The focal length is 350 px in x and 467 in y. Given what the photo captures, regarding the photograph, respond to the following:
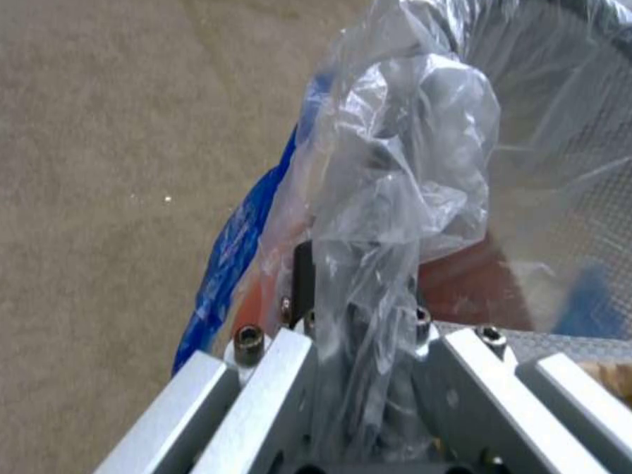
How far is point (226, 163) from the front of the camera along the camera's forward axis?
657mm

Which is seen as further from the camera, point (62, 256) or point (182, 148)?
point (182, 148)

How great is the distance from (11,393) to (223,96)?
56.5 cm

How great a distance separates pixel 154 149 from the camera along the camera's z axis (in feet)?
1.985

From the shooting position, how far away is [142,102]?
2.155 feet

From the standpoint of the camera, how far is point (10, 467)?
319 millimetres

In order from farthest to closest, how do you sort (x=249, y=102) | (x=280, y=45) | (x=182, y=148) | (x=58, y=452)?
(x=280, y=45)
(x=249, y=102)
(x=182, y=148)
(x=58, y=452)

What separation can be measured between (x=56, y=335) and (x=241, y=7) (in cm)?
91.8

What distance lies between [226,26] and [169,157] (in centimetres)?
48.3

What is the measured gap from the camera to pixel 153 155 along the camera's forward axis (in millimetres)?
596

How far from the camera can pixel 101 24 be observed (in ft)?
2.413

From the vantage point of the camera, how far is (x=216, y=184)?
2.034 ft

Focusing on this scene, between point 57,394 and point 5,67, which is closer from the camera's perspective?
point 57,394

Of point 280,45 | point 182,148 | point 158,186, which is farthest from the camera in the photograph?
point 280,45

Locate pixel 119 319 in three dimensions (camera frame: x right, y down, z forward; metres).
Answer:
(-0.248, 0.078, 0.429)

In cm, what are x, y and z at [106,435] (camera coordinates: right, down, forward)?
(-22.4, 15.9, 36.1)

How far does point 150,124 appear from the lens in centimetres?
63.4

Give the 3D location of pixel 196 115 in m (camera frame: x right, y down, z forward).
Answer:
(-0.245, -0.187, 0.701)

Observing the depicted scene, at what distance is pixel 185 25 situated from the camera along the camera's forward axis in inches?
34.31

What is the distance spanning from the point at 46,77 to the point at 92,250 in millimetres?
310

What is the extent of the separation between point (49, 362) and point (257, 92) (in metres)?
0.610

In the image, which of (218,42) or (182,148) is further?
(218,42)

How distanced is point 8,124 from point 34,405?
0.354m
